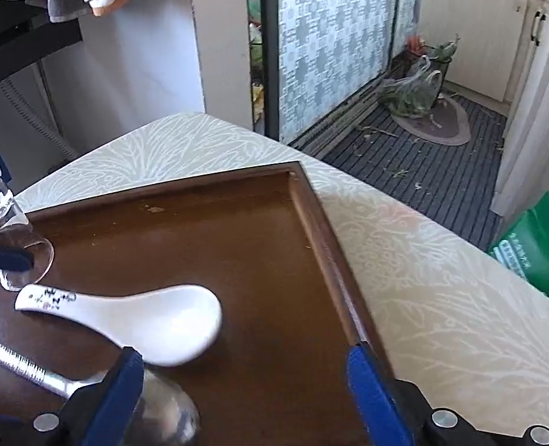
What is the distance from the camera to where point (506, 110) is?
1565 millimetres

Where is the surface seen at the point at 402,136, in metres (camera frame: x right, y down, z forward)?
(0.518, -0.354, 1.362)

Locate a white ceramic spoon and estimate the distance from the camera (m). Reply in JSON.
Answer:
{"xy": [151, 315], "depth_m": 0.159}

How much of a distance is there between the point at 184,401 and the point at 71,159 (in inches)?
44.24

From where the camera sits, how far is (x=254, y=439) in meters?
0.136

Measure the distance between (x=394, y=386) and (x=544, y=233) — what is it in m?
0.677

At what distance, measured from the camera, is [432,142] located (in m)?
1.344

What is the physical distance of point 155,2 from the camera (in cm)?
50.4

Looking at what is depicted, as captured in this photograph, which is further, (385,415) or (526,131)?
(526,131)

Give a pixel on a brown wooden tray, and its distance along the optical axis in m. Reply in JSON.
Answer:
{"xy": [304, 208], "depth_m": 0.220}

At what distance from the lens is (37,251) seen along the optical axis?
0.620ft

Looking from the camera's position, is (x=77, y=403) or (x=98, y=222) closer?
(x=77, y=403)

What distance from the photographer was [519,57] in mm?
1348

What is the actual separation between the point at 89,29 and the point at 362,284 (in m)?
0.811

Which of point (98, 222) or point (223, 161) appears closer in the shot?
point (98, 222)

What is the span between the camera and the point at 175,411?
13.0cm

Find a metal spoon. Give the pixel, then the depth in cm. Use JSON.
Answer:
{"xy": [163, 421], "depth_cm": 12.6}

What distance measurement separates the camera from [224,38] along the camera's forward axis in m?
0.574

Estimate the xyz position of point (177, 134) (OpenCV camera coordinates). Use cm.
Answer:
(-8.7, -8.2, 31.5)

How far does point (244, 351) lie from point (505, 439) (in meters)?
0.126
